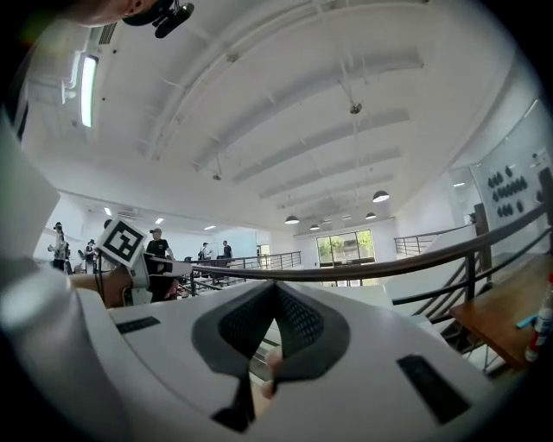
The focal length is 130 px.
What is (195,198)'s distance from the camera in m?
3.449

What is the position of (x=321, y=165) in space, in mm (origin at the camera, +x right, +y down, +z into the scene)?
(1432, -1699, 3928)

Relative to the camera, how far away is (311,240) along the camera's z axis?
6.263m

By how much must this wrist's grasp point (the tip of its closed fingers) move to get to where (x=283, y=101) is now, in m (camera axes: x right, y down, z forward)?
(0.120, -2.122, 1.753)

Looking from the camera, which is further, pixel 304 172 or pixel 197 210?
pixel 304 172

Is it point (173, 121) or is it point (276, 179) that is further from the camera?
point (276, 179)

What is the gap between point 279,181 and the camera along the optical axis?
4.766m

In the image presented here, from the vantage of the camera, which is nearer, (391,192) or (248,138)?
(248,138)

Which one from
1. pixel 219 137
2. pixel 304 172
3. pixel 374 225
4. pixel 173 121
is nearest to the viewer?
pixel 173 121

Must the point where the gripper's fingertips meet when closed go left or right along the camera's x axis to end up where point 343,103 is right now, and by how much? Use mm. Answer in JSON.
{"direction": "right", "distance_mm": 1292}

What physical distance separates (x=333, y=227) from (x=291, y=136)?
4.617 m

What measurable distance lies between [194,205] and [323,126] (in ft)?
12.944

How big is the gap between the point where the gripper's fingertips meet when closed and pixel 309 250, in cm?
647.1

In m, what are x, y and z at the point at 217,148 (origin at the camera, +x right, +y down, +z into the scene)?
(-1.445, -1.658, 2.761)

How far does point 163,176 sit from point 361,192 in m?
7.066

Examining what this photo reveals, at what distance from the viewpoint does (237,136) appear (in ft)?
8.026

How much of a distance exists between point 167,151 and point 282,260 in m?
5.692

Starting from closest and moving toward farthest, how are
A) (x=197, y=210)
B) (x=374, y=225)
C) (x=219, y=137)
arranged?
(x=219, y=137) → (x=197, y=210) → (x=374, y=225)

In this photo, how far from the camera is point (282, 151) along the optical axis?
333.9 cm

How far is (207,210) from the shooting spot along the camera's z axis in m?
3.735

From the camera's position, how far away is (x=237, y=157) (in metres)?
3.343

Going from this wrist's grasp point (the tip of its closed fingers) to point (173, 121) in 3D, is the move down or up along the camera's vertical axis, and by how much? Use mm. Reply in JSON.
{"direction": "up", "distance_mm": 1757}

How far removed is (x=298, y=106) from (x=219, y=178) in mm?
2262

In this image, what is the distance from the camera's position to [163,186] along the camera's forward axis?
2729mm

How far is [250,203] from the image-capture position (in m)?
5.073

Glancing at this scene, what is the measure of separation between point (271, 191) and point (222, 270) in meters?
4.306

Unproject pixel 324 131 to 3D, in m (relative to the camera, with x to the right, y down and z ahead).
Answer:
(1.115, -2.051, 2.674)
